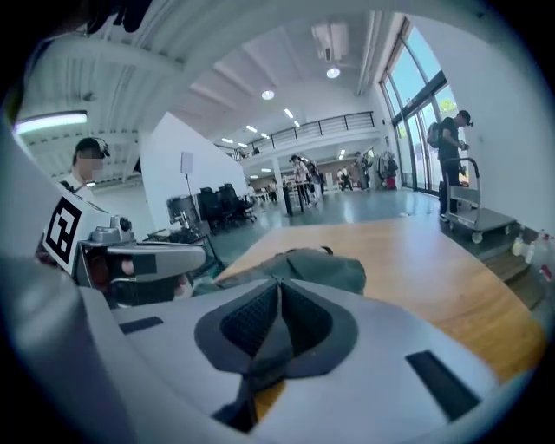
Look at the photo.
[request] Is the surface at <223, 194> farther from the camera than the surface at <197, 232>?
[reply] yes
[request] How far into the scene is the surface at <225, 190>, counting from the camera (cm)?
[reply] Close to 352 centimeters.
[request] What is the distance between the surface at <223, 194> and the surface at <225, 190>, measured point to point (cm)?
[reply] Around 14 centimeters, point to point.
